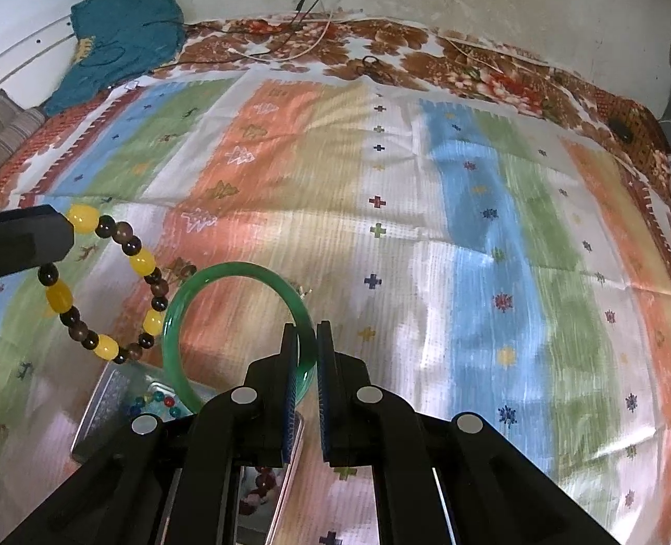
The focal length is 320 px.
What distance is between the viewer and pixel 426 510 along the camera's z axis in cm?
4.6

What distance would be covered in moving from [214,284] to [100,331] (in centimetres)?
12.7

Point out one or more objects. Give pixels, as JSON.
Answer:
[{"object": "green bangle", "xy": [230, 292]}]

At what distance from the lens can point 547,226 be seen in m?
0.37

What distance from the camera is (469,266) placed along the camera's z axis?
1.038 ft

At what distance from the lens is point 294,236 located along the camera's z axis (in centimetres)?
32.8

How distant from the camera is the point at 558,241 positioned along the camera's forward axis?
35.7cm

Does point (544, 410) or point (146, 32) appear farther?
point (146, 32)

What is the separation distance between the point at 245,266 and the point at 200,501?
0.10 m

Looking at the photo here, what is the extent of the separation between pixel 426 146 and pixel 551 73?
678 millimetres

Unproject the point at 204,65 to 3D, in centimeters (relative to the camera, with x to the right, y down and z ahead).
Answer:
(-31.2, -50.4, 61.4)

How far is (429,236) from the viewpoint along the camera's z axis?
0.33m

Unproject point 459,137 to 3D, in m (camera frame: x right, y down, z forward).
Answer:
(0.210, -0.222, 0.472)

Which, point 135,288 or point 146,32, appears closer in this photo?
point 135,288

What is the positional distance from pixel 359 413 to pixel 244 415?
0.03m

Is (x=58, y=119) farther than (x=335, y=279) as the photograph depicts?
Yes

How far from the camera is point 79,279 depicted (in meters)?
0.27

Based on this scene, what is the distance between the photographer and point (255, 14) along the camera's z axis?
0.73 metres
